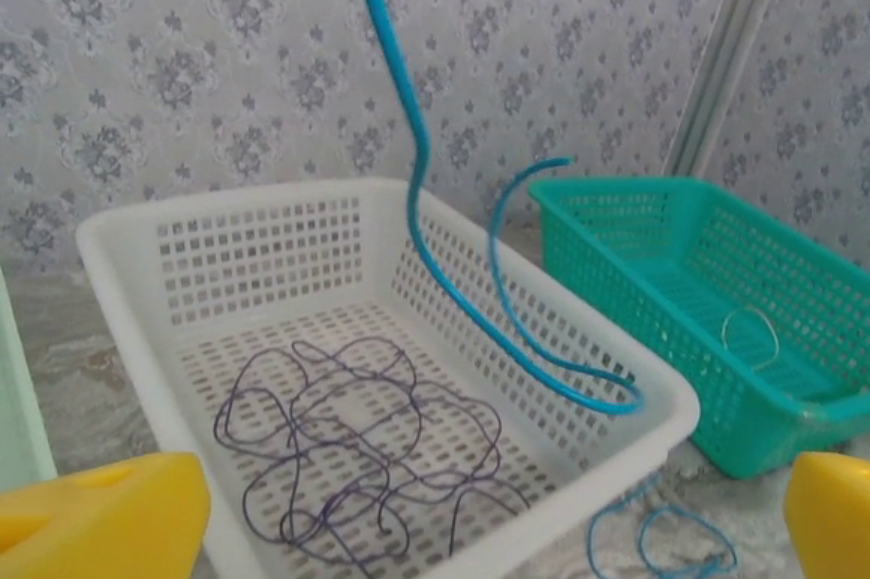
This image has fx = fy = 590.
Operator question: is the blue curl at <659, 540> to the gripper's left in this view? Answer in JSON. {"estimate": false}
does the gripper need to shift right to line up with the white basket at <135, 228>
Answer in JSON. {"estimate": false}
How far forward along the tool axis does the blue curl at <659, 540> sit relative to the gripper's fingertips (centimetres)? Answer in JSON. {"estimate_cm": 19.6}
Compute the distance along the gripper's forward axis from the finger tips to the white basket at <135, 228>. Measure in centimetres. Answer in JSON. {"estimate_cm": 30.4}
